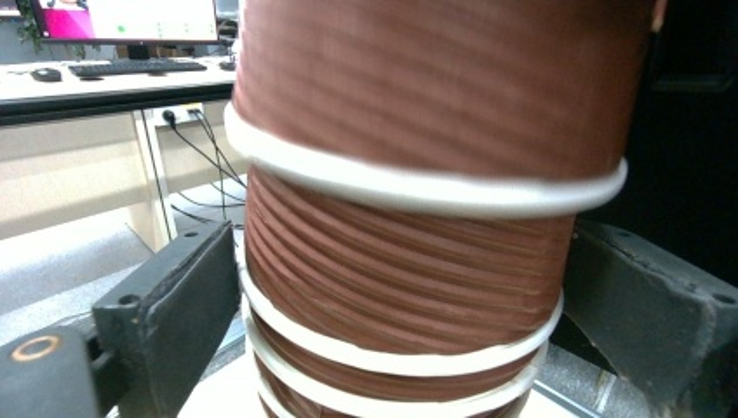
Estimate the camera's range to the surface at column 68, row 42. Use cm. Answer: Approximately 132.8 cm.
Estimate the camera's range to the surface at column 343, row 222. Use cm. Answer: Approximately 5.6 cm.
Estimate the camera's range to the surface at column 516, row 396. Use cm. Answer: Approximately 7.3 cm.
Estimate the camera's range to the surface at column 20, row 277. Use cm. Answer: Approximately 143.0 cm.
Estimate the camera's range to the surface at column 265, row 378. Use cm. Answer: Approximately 7.9 cm.
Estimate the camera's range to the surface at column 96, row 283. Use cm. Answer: Approximately 143.5 cm.
